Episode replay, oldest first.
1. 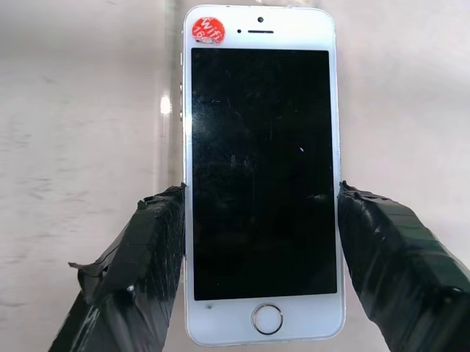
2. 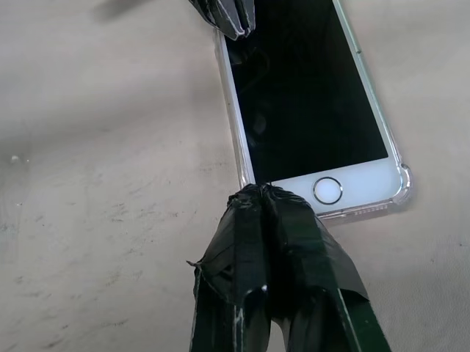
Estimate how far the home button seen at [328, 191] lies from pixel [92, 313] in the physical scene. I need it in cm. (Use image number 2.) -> That's roughly 10.0 cm.
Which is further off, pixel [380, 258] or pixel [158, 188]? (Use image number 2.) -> It's pixel [158, 188].
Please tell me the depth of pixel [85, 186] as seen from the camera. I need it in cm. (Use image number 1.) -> It's 10.5 cm away.
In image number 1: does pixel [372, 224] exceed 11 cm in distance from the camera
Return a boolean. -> false
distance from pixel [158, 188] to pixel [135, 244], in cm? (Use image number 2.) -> About 2.4 cm, straight-line.
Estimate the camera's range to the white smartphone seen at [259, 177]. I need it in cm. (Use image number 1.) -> About 9.6 cm from the camera.
